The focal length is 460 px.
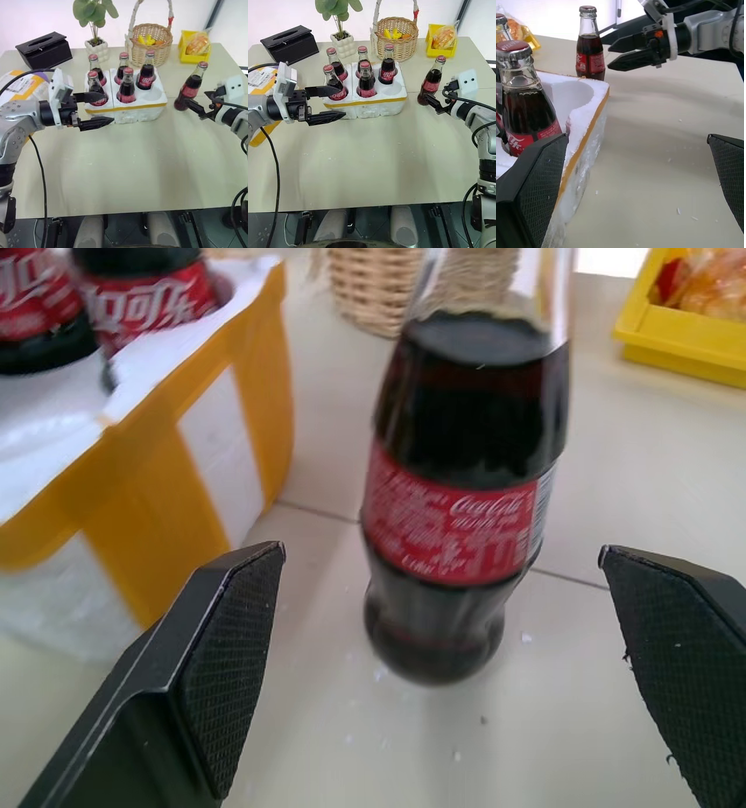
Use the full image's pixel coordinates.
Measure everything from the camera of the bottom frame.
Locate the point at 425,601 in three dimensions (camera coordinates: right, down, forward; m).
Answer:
(0.018, 0.024, 0.145)

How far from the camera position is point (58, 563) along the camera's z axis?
11.9 cm

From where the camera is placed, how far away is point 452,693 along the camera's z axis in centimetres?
19.1

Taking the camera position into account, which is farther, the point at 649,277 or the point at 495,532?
the point at 649,277

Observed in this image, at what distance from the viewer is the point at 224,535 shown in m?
0.202

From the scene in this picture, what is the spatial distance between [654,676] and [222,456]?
0.158 metres

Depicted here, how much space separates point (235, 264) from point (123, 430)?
0.355 ft

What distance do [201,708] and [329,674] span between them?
14.0 centimetres

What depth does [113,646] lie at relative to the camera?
0.161 metres

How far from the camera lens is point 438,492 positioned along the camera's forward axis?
4.50 inches

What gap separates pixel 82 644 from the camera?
15.5cm

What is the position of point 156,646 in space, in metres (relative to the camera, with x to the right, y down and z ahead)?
(-0.028, 0.016, 0.061)

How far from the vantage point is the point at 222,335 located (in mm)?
161

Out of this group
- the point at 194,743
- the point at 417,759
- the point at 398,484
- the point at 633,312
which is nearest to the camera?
the point at 194,743

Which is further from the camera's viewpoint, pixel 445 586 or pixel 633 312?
pixel 633 312

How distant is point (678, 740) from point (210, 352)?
16.2 cm

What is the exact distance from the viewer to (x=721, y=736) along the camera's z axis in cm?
6.4
